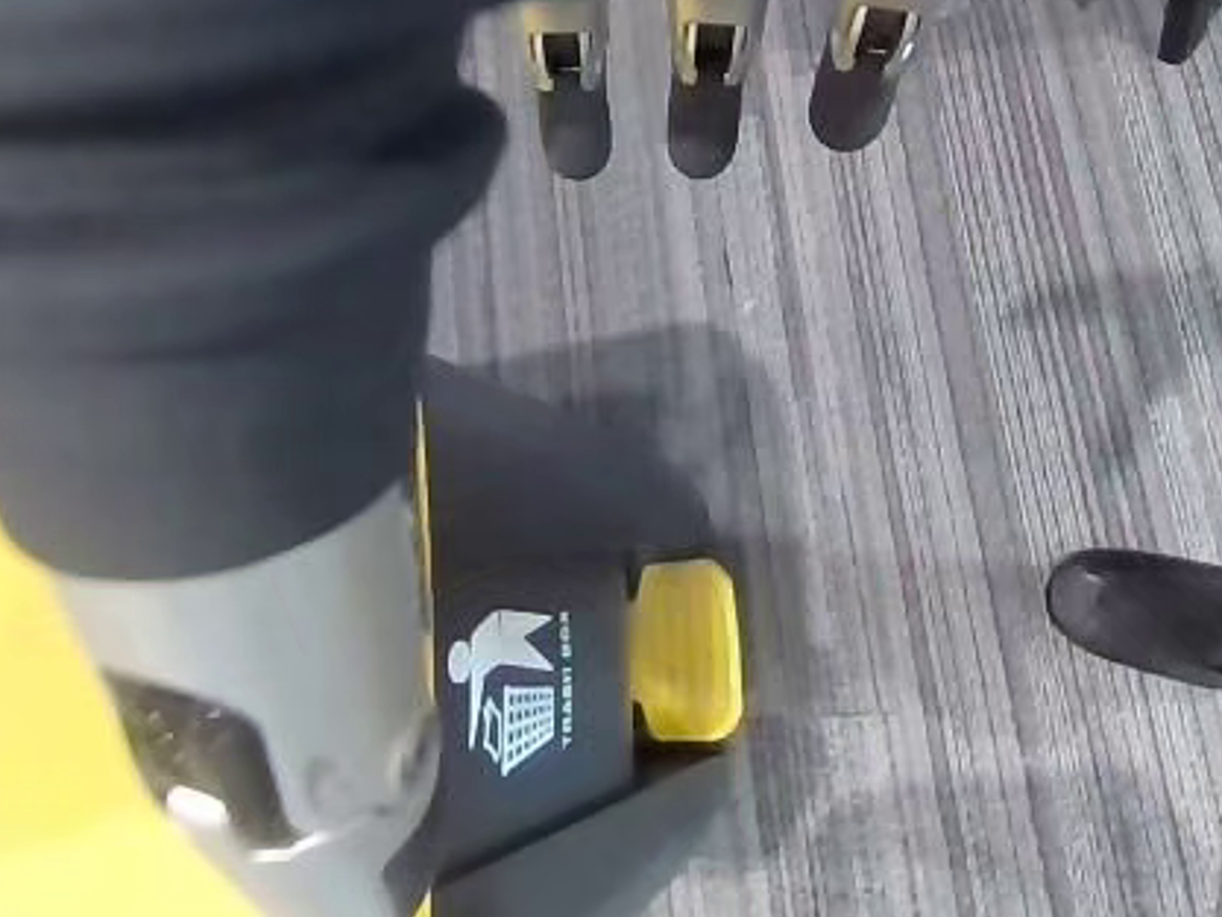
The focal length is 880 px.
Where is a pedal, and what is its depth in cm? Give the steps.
Pixel: (690, 689)
Edges: (687, 561), (687, 742)
Apparent size = 742 - 561 = 181 px
Real size ≈ 12.0 cm
Distance from the camera = focal length * real size / apparent size = 880 * 12.0 / 181 = 58.3 cm
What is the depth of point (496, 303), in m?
0.809
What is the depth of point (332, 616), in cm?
5.5
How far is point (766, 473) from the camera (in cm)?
65.7
